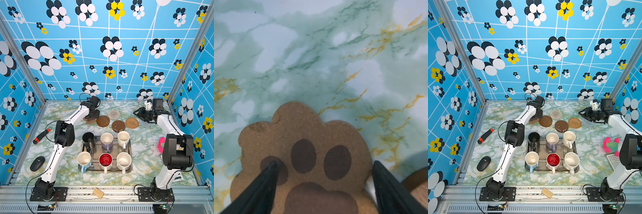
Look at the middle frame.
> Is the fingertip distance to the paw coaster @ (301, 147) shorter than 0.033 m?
yes
